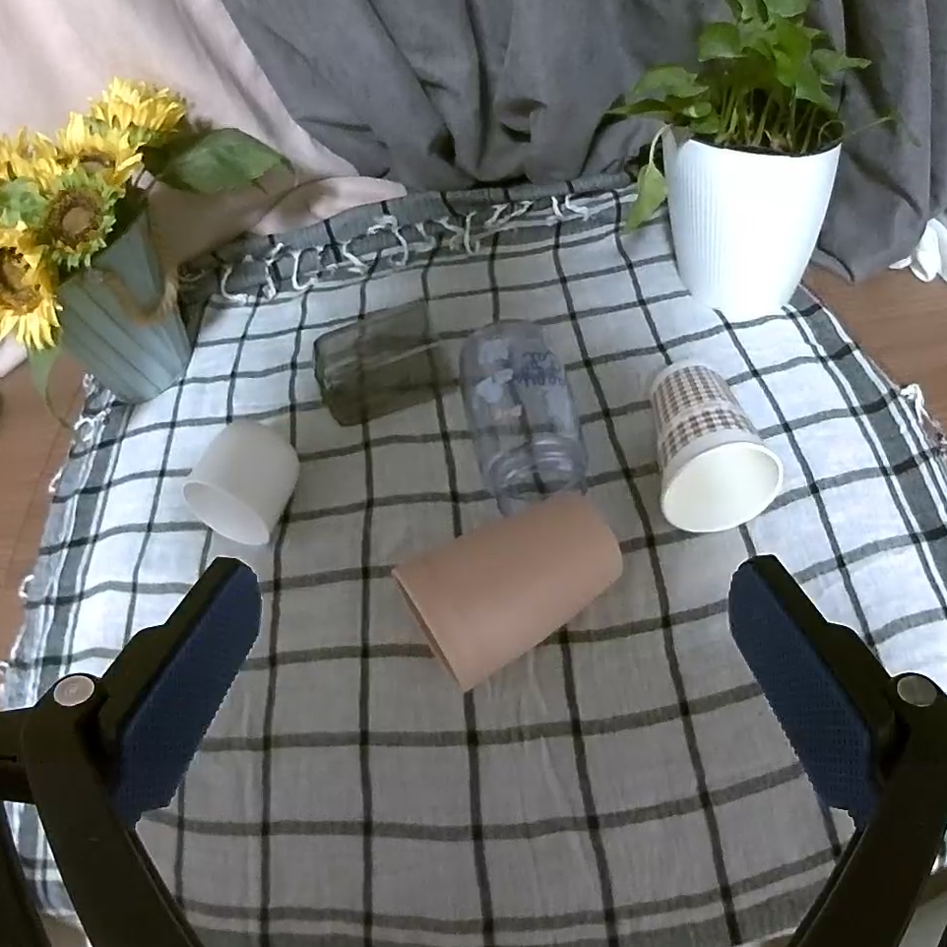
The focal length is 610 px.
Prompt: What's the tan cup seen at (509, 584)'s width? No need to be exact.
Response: 7 centimeters

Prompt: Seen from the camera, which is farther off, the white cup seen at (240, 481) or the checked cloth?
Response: The white cup

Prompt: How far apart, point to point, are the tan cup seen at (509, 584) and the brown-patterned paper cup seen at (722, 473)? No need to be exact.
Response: 13 centimeters

